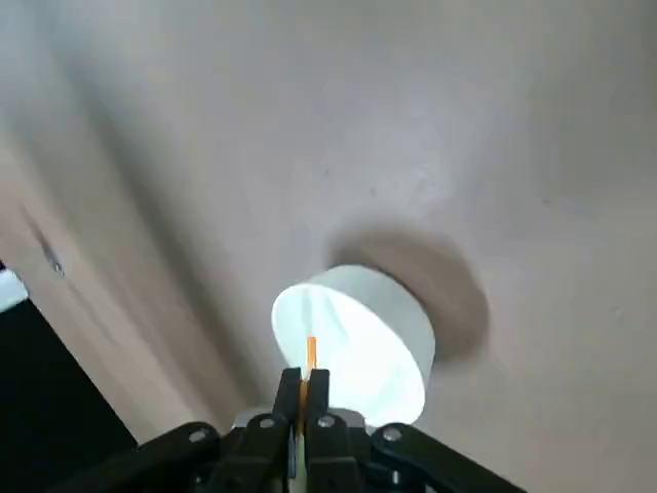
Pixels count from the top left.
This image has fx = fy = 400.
Who is nearer to the camera, the bowl at pixel (359, 334) or the spot at pixel (614, 331)?
The spot at pixel (614, 331).
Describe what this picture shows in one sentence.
A black gripper holds a thin orange stick in front of a white, round, open container on a plain pale surface.
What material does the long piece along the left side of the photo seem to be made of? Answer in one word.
Wood
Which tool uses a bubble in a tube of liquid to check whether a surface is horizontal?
A spirit level
